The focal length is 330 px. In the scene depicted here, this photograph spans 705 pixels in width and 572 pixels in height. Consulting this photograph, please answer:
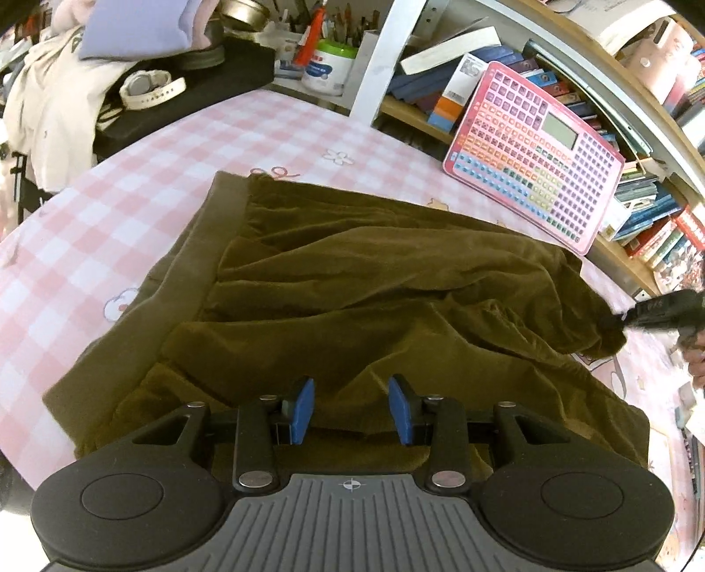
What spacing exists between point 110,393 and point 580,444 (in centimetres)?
18.8

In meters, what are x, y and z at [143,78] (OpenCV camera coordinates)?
(-0.281, -0.299, 0.293)

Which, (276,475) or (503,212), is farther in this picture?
(503,212)

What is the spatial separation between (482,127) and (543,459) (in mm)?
497

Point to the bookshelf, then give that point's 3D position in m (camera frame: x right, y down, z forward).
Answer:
[413,118], at (0.097, -0.301, 0.470)

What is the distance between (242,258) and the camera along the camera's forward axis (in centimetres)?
21.6

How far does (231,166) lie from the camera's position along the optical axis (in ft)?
1.002

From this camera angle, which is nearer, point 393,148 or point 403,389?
point 403,389

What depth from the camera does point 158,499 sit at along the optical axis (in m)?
0.047

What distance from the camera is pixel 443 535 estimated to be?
0.143ft

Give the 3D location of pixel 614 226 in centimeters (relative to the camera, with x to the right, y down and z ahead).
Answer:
(51.9, -15.1, 48.7)

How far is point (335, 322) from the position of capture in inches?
7.68

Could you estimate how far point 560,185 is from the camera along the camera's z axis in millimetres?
444

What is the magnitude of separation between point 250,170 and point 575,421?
0.392 meters

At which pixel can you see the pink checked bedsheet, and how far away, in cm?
(131, 184), 24.6 cm

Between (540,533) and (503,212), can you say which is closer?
(540,533)

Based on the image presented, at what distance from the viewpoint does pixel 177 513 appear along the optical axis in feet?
0.146

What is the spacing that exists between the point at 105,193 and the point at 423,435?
32.0cm

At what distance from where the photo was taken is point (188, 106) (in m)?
0.339
